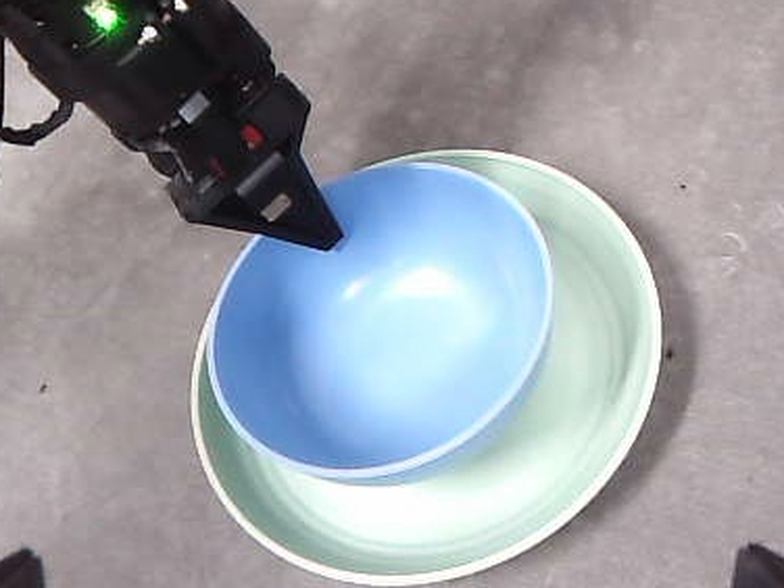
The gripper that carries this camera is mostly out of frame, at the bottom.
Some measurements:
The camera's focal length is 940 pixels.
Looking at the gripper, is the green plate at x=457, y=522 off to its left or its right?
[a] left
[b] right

b

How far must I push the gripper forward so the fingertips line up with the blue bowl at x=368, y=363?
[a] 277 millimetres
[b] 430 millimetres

a

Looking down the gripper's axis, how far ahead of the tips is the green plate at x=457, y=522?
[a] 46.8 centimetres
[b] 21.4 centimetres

b

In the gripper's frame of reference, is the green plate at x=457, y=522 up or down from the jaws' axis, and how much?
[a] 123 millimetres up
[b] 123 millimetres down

b

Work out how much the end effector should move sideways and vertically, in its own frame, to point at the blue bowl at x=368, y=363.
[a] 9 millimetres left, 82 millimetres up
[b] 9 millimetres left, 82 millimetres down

b

